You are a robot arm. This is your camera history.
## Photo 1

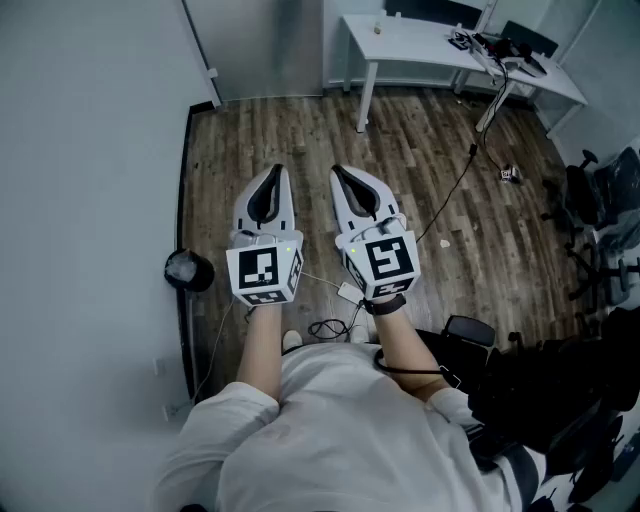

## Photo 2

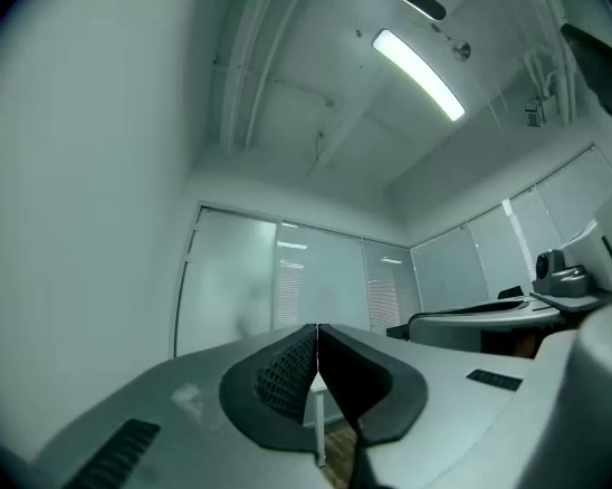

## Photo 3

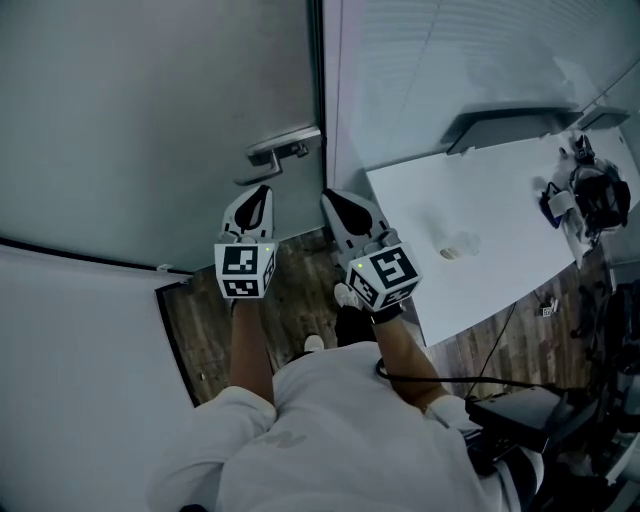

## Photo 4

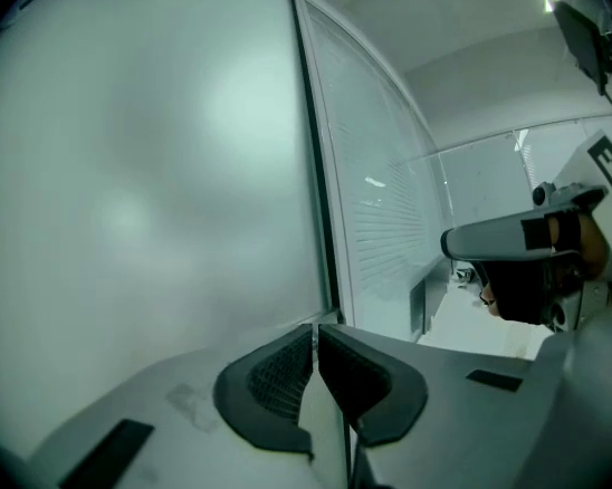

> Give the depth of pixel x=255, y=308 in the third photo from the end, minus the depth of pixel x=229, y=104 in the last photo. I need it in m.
1.41 metres.
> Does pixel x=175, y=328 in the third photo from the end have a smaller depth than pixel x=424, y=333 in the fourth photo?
No.
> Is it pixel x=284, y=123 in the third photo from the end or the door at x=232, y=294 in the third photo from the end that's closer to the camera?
The door at x=232, y=294 in the third photo from the end.
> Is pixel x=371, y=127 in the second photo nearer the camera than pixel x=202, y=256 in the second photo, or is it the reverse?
Pixel x=202, y=256 in the second photo.
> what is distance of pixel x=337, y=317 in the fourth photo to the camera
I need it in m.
0.28 metres.
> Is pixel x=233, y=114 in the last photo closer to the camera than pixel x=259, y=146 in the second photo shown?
Yes.
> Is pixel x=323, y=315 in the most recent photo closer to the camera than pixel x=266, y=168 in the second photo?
Yes.
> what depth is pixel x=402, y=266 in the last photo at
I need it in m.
0.55 metres.
